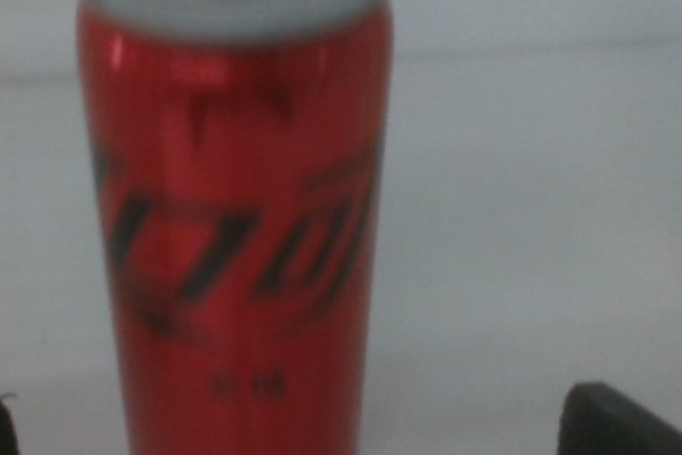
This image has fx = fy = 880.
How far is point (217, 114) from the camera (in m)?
0.13
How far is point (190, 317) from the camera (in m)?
0.16
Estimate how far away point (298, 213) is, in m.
0.15
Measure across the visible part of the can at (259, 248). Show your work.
Real span ≈ 5.1 cm
Opposite edges: (104, 248), (372, 248)
Span in the image = 372 − 104 = 268 px
